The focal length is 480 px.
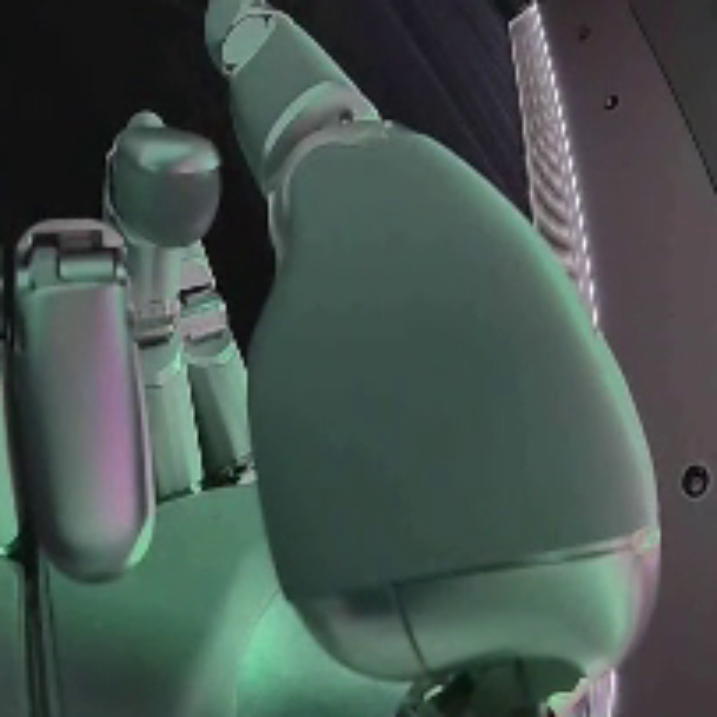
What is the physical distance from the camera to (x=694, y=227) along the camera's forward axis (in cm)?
150.1

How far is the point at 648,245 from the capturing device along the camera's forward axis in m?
1.620

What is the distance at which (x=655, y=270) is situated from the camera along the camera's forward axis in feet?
5.165

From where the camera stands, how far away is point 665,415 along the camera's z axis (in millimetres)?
1413

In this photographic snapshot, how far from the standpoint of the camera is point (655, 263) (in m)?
1.582

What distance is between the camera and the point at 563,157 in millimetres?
2030

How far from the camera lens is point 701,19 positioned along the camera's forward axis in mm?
1663

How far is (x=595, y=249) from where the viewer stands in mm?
1778
